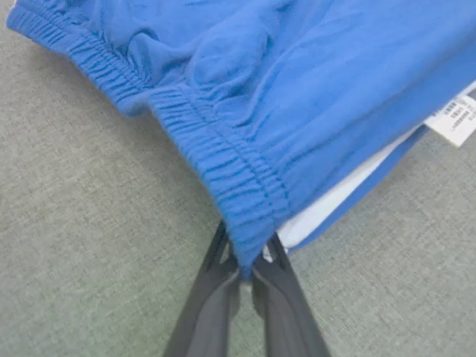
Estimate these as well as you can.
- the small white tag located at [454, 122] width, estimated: 1.5 cm
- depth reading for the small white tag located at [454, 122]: 12.5 cm
